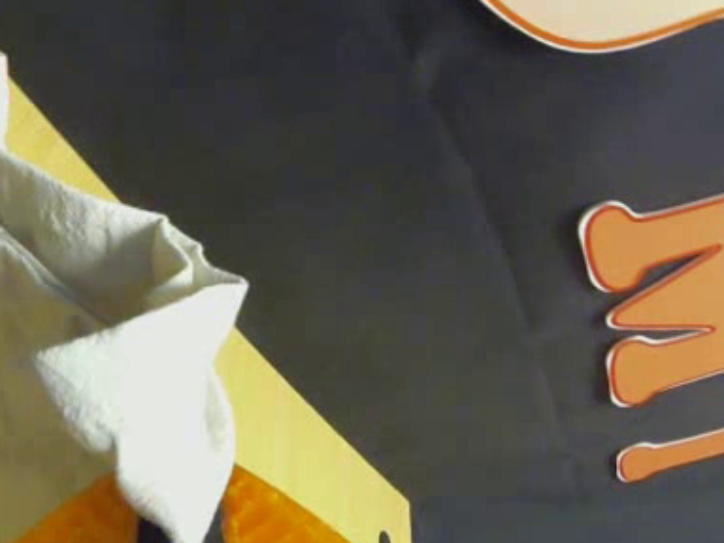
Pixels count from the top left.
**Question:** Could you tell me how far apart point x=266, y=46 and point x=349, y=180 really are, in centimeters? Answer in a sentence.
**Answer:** The distance of point x=266, y=46 from point x=349, y=180 is about 15.6cm.

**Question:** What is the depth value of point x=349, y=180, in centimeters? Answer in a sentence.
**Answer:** The distance between the lens and point x=349, y=180 is 53.2cm.

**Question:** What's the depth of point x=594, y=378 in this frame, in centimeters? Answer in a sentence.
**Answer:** The estimated depth of point x=594, y=378 from the camera is 71.2cm.

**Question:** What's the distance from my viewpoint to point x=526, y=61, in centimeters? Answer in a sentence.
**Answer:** Point x=526, y=61 lies at roughly 42.8cm from the camera.

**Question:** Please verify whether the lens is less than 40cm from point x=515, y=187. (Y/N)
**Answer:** N

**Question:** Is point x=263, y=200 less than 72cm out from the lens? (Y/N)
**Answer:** Y

